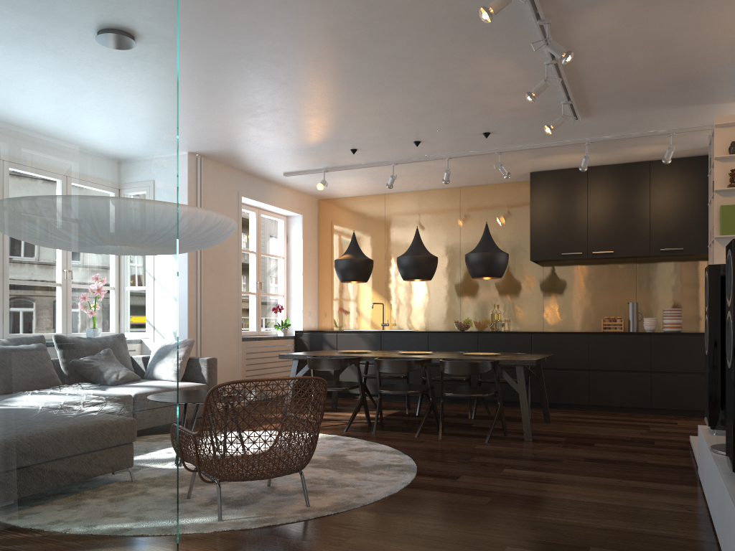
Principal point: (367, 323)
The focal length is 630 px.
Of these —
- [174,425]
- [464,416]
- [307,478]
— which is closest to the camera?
[174,425]

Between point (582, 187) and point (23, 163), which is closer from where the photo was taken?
point (23, 163)

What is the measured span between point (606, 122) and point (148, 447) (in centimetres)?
499

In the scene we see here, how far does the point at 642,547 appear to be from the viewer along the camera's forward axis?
2792 millimetres

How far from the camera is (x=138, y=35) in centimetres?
241

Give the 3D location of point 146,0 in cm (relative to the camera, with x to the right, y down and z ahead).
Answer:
(-83, -122, 239)

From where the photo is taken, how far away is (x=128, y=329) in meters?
2.43

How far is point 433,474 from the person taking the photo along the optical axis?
4129mm

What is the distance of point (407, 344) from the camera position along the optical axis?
7.94 metres

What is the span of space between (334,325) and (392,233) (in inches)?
61.7

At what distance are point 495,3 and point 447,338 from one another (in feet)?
16.1

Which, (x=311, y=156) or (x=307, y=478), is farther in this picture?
(x=311, y=156)

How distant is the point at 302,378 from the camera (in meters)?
3.21

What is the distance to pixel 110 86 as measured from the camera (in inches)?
97.1

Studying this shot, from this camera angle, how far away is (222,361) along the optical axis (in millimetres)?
7213

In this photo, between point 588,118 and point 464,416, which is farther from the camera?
point 464,416

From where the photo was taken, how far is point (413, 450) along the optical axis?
4921mm

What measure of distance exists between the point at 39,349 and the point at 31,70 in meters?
1.16

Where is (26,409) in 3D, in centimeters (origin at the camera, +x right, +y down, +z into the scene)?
(-143, 36, 266)

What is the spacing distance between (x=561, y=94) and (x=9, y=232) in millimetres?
4072

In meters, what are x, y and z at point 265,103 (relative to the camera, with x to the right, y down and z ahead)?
(-0.83, -1.80, 5.21)

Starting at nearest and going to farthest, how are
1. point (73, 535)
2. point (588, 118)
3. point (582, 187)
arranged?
point (73, 535)
point (588, 118)
point (582, 187)

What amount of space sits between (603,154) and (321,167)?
10.2ft
